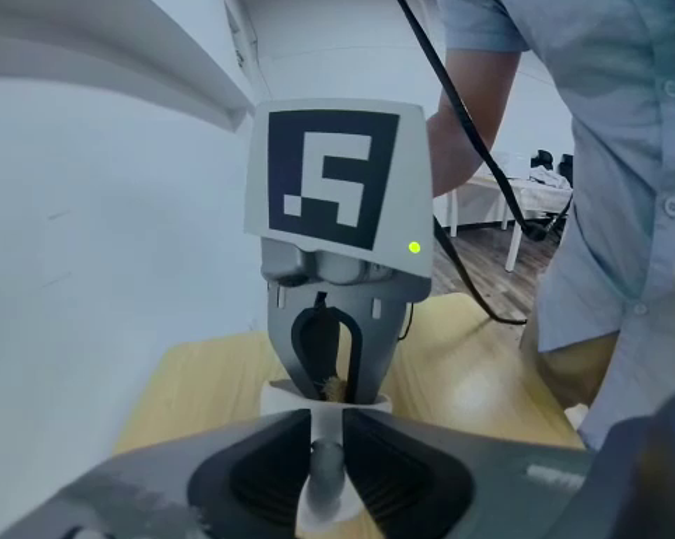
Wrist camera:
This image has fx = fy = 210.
Query: Tell which is farther away: the spot at 270,161 or the spot at 196,209. Answer in a sentence.
Result: Out of the spot at 270,161 and the spot at 196,209, the one further from the camera is the spot at 196,209.
Query: Can you tell how far the spot at 291,338 is from the camera? Answer in a sentence.
Result: Relative to the camera, the spot at 291,338 sits at a depth of 5.8 inches.
Query: Is it more than 5.7 inches from the camera to the spot at 437,410?
Result: Yes.
